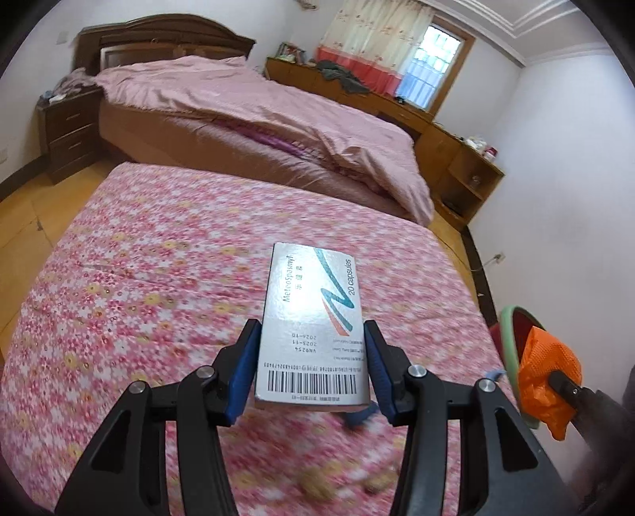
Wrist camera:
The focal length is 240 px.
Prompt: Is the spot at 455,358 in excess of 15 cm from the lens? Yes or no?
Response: Yes.

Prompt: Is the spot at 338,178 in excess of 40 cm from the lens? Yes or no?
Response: Yes.

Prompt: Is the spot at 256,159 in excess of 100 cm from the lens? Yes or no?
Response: No.

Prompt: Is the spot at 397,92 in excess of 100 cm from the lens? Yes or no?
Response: Yes.

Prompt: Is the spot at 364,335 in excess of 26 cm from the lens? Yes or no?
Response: No.

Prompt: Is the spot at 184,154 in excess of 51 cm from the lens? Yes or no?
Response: Yes.

